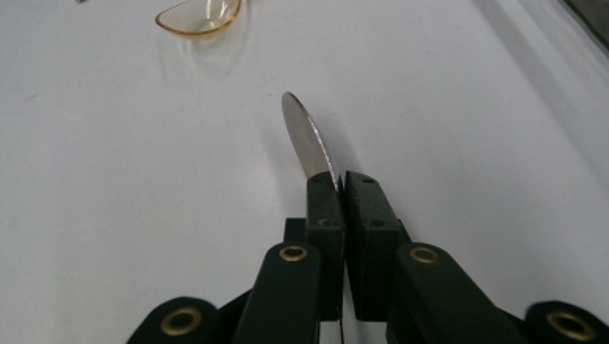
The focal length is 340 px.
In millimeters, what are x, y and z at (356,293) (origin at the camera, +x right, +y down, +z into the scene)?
(12, 28, 79)

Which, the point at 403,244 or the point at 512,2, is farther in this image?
the point at 512,2

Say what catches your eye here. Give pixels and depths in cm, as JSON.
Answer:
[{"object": "spoon bowl", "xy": [201, 14], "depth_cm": 16.1}]

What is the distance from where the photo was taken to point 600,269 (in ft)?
0.34

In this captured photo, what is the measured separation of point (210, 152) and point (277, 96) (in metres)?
0.04

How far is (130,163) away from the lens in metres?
0.13

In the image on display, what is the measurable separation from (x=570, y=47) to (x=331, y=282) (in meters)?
0.14

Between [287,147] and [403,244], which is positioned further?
[287,147]

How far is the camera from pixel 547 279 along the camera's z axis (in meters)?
0.10

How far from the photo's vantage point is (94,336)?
11.1cm

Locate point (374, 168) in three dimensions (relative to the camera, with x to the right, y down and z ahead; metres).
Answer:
(0.026, -0.001, 0.124)

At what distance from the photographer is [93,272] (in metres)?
0.12

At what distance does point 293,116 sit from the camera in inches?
5.15

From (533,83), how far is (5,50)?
23.7cm

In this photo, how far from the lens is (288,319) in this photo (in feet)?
0.17

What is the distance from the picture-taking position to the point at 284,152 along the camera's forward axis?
0.13 m

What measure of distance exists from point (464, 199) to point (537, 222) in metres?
0.02
